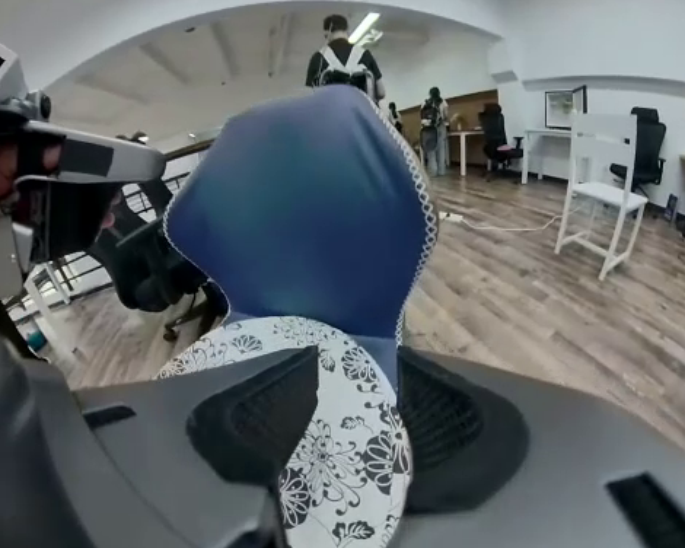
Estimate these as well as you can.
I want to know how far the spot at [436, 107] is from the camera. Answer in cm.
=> 251.8
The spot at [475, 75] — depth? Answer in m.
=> 2.243
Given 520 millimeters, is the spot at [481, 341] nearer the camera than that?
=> nope
